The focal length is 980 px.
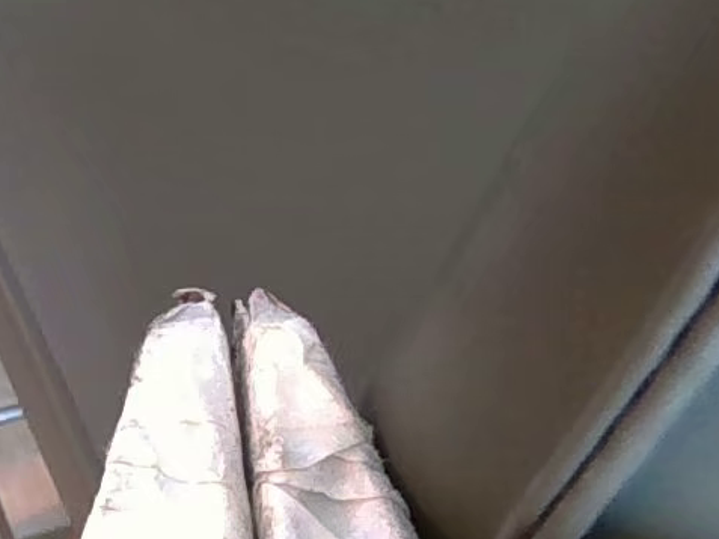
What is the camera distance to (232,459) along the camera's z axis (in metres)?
0.099

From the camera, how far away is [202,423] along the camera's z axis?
0.103m

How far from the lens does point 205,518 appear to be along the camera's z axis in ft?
0.293

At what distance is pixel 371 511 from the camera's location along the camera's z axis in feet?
0.304

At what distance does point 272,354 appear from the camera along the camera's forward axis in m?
0.113
